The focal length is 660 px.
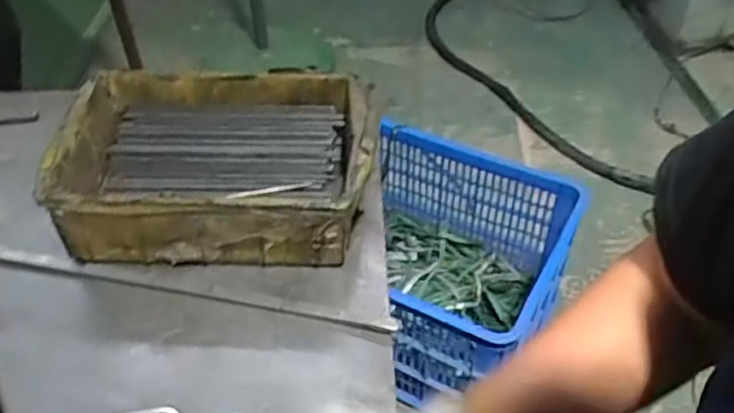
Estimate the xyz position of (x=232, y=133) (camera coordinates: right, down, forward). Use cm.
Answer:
(-12.1, -6.6, 59.4)

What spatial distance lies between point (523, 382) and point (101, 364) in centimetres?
30.6

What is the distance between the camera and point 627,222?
153.5 cm

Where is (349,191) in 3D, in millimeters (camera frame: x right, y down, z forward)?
(-13, -11, 504)

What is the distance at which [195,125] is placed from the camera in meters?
0.59

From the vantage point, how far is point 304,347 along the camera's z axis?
0.48 metres

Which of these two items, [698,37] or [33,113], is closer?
[33,113]

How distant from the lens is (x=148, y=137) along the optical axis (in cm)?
60.2

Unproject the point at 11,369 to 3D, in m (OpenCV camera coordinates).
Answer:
(-0.250, 0.114, 0.463)

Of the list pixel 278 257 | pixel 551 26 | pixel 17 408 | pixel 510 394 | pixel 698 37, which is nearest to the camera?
pixel 510 394

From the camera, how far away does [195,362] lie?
0.46 meters

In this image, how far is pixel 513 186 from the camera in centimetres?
123.8

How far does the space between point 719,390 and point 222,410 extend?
30.0cm

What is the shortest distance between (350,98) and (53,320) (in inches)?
12.07

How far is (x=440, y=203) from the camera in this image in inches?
55.53

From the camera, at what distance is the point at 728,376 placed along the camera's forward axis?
290mm

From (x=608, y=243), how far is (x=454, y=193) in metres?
0.36

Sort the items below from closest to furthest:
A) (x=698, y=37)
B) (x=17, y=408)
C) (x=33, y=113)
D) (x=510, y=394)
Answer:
1. (x=510, y=394)
2. (x=17, y=408)
3. (x=33, y=113)
4. (x=698, y=37)

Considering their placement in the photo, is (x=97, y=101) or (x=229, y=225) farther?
(x=97, y=101)

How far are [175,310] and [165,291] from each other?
2.1 centimetres

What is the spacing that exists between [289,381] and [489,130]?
5.228 feet

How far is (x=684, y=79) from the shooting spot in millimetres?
1618

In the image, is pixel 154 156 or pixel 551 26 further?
pixel 551 26
